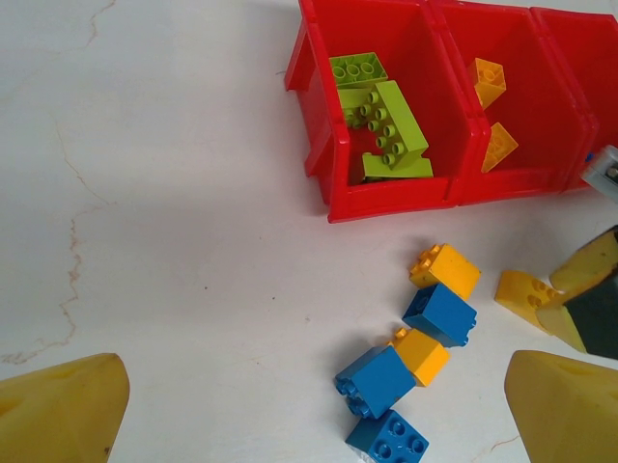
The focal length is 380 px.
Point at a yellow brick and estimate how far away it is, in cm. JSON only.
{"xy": [423, 356], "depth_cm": 26.8}
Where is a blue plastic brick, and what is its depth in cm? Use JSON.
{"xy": [379, 378], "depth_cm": 25.3}
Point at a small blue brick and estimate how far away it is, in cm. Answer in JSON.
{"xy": [387, 439], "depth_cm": 23.4}
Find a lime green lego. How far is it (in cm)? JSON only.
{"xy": [354, 71], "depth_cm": 34.4}
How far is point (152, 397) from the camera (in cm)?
24.3
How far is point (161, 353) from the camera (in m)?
0.25
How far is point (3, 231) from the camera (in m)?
0.25
